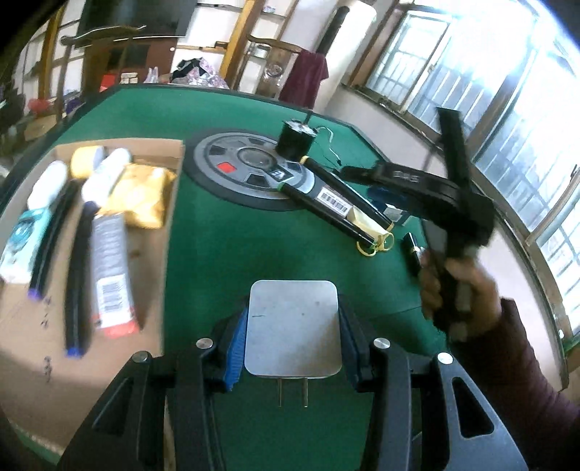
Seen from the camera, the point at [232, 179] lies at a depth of 26.4 centimetres.
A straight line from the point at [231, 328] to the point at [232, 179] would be 21.9 centimetres long.
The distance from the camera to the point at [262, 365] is 8.9 centimetres.
